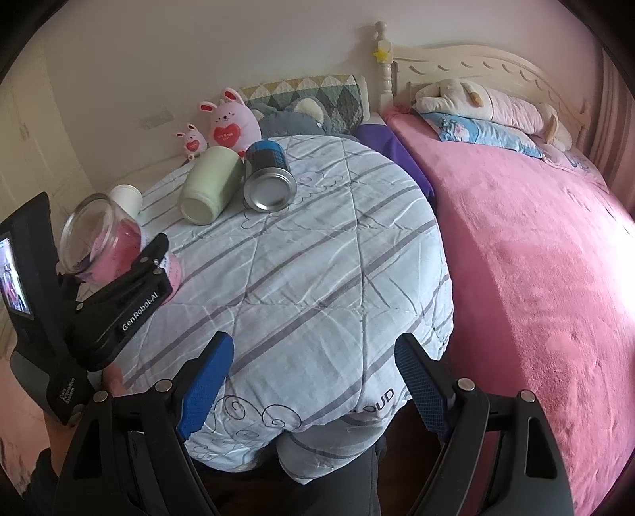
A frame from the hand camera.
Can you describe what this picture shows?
A black gripper faces a round surface covered by a pale striped quilt with containers and pink rabbit figures on it, beside a bed with a pink cover.
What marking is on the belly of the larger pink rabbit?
It has a red heart on its belly.
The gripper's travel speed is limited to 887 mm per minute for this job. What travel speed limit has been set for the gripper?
The travel speed limit is 887 mm per minute.
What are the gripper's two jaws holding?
Nothing, they are open
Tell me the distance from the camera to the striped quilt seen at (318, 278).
224mm
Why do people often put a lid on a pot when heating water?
A lid traps heat and steam, so the water boils sooner.
